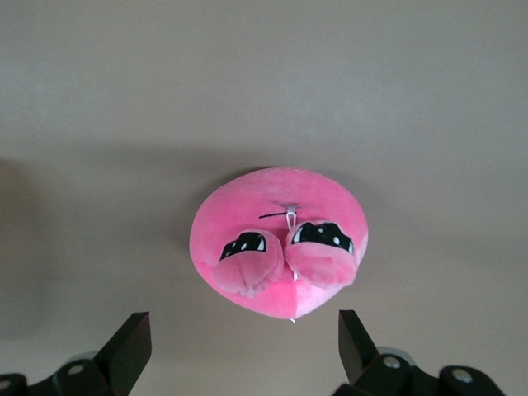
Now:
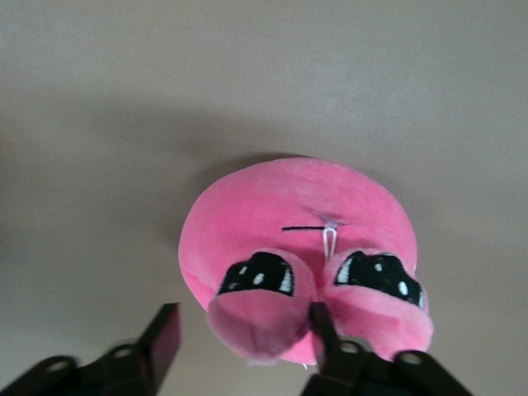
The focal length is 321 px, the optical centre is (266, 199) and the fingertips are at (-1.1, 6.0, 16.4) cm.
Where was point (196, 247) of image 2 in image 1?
[202, 241]
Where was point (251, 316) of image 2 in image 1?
[241, 266]
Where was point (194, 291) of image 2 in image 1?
[203, 274]
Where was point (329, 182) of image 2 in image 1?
[291, 182]
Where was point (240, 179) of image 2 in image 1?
[228, 189]
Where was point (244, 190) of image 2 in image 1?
[231, 196]
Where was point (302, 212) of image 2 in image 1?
[271, 204]
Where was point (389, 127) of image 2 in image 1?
[338, 136]
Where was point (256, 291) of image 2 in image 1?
[242, 252]
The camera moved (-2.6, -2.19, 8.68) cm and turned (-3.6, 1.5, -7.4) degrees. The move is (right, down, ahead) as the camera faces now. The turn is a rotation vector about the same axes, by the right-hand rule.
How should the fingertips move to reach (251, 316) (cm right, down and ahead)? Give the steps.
Same point in image 1: (241, 266)
Lens distortion: small
Without the rotation = (241, 266) rotated by (3.6, -1.5, 7.4) degrees = (226, 241)
Shift in y = 241 - 316 = -75 px
Pixels from centre = 241 - 199 = 42 px
Depth = (focal length * move down - pixels from centre * move ahead) / shift = (321 * (-2.19) - 42 * 8.68) / (-75) = (-702.99 - 364.56) / (-75) = -1067.55 / (-75) = 14.2 cm
Right of the camera = (x - centre x) * depth / focal length = (251 - 266) * 14.2 / 321 = -0.7 cm
Down from the camera = (y - centre y) * depth / focal length = (316 - 199) * 14.2 / 321 = 5.2 cm
From the fingertips = (right, down, depth) - fingertips = (-0.7, 5.2, 14.2) - (-1.1, 6.0, 16.4) = (0.4, -0.8, -2.2) cm
Would the fingertips close on that exact spot? yes
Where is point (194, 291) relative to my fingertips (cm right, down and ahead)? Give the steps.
Same point in image 1: (203, 274)
Lens distortion: small
Without the rotation = (203, 274) rotated by (3.6, -1.5, 7.4) degrees = (187, 244)
Shift in y = 244 - 291 = -47 px
Pixels from centre = 244 - 199 = 45 px
Depth = (focal length * move down - pixels from centre * move ahead) / shift = (321 * (-2.19) - 45 * 8.68) / (-47) = (-702.99 - 390.6) / (-47) = -1093.59 / (-47) = 23.3 cm
Right of the camera = (x - centre x) * depth / focal length = (194 - 266) * 23.3 / 321 = -5.2 cm
Down from the camera = (y - centre y) * depth / focal length = (291 - 199) * 23.3 / 321 = 6.7 cm
From the fingertips = (right, down, depth) - fingertips = (-5.2, 6.7, 23.3) - (-1.1, 6.0, 16.4) = (-4.1, 0.7, 6.9) cm
Would the fingertips close on that exact spot? no
